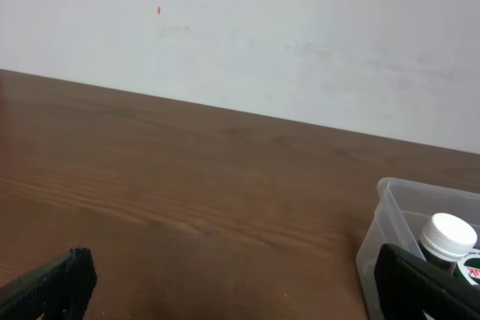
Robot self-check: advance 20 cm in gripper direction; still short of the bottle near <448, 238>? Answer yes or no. no
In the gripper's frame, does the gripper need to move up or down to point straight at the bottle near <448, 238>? Move down.
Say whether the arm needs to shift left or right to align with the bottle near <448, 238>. I'm going with right.
